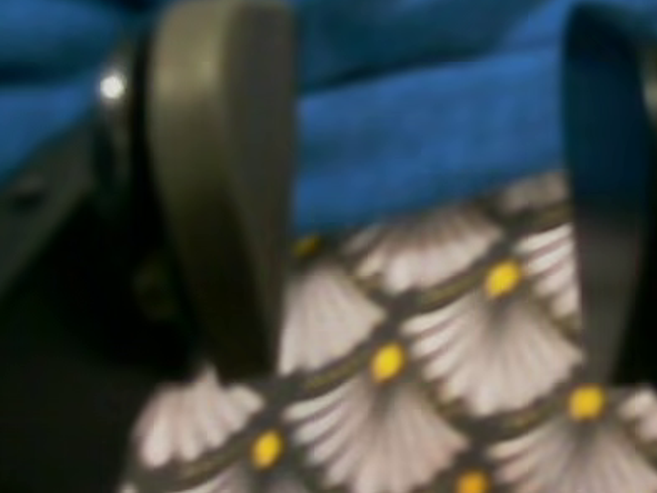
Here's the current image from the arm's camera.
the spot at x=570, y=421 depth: 18 centimeters
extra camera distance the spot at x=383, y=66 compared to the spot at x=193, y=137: 9 centimeters
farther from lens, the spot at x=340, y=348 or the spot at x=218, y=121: the spot at x=340, y=348
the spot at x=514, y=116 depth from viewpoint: 17 centimeters
